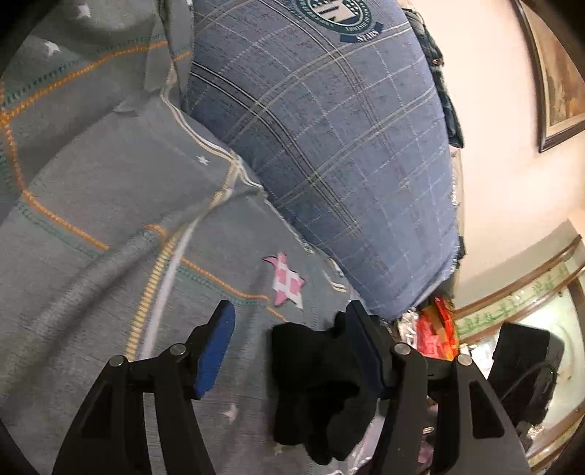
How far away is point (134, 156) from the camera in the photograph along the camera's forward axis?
0.152 meters

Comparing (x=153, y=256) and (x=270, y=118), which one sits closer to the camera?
(x=153, y=256)

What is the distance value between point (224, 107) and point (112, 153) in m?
0.195

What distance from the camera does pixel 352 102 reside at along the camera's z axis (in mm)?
312

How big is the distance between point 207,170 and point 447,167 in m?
0.583

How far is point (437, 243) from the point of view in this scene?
65.1cm

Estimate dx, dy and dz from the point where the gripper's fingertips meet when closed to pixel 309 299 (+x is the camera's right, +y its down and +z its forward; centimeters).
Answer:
(2.8, 4.8, 20.3)

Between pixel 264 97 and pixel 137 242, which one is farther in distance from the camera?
pixel 264 97

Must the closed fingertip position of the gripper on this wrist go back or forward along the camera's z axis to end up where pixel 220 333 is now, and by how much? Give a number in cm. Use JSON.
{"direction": "back", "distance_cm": 4.1}

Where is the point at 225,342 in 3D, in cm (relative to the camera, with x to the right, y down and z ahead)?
(-3.0, 4.5, 9.3)

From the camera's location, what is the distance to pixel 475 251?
1.124 meters

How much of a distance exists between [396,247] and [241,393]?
0.549 metres

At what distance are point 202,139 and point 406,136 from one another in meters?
0.382

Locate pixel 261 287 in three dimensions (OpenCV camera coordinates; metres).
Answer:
(-0.032, 0.046, 0.243)

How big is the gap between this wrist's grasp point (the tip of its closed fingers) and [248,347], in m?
0.088

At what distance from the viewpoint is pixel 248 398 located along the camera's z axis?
15.6cm

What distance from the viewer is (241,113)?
283 millimetres

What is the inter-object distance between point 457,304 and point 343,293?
5.083ft

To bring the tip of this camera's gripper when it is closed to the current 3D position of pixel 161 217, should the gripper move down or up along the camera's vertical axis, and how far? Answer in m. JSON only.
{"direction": "up", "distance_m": 0.055}

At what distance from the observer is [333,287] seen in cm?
46.4

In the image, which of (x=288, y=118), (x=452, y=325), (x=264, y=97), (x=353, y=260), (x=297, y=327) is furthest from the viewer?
(x=452, y=325)

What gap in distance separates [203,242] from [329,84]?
299 millimetres

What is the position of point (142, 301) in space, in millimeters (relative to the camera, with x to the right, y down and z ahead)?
(-99, 38, 124)

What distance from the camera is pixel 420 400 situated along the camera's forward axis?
4.5 cm

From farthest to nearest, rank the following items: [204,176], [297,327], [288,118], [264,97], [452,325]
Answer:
[452,325], [288,118], [264,97], [204,176], [297,327]

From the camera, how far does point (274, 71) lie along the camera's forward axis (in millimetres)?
251

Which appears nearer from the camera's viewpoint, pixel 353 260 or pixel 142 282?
pixel 142 282
